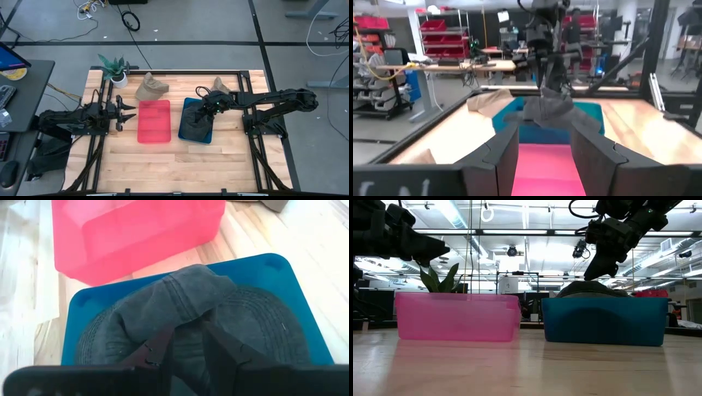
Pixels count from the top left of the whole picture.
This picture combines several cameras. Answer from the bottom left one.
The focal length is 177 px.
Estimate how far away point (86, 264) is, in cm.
24.4
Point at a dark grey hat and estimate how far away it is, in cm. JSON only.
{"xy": [186, 309], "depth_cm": 13.6}
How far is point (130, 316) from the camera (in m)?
0.153
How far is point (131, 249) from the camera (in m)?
0.252
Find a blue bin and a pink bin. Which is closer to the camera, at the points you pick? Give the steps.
Blue bin: pixel (255, 268), depth ≈ 20.1 cm
Pink bin: pixel (131, 230), depth ≈ 33.7 cm
Compare the depths: 20.1 < 33.7
Closer to the camera: blue bin
